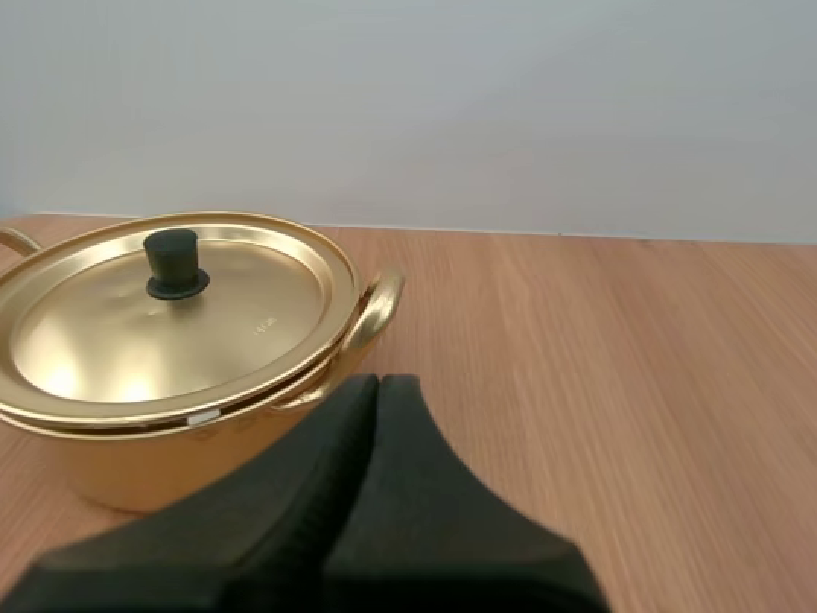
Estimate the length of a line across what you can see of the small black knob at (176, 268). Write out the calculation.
Actual span ≈ 3.2 cm
Endpoints: (173, 228), (179, 298)
Span in pixels = √((179 - 173)² + (298 - 228)²) = 70 px
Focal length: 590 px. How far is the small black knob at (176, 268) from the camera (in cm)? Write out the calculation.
Depth = focal length × actual span / span in pixels = 590 × 3.2 / 70 = 27.0 cm
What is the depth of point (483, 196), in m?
0.49
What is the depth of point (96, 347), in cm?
23.6
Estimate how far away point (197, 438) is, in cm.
21.3
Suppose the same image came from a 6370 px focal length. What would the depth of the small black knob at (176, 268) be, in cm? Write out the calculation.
Depth = focal length × actual span / span in pixels = 6370 × 3.2 / 70 = 291.2 cm
